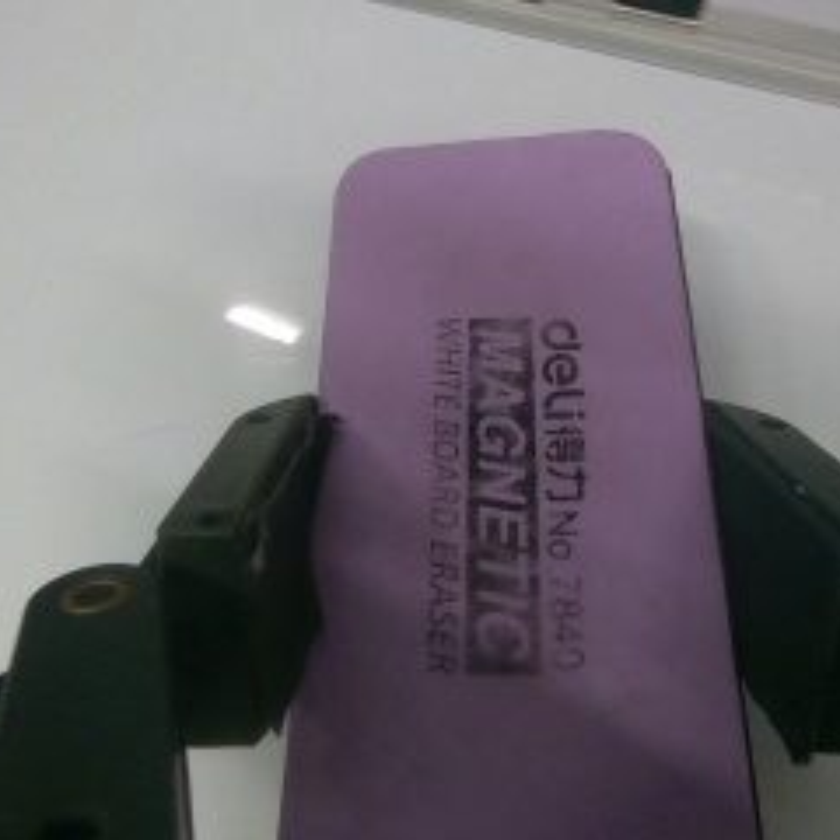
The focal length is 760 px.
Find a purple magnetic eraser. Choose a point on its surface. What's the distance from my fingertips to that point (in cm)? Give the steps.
Where the fingertips would meet: pixel (489, 464), depth ≈ 11.2 cm
Purple magnetic eraser: pixel (516, 712), depth ≈ 7.5 cm
Ahead = object depth - fingertip depth = 7.5 - 11.2 = -3.7 cm
Right of the fingertips ≈ 0.0 cm
Down from the fingertips ≈ 2.2 cm
Distance = √(ahead² + right² + down²) = √((-3.7)² + 0.0² + 2.2²) = 4.3 cm
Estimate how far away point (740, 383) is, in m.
0.127
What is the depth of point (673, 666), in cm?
7.5
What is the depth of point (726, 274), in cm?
13.5
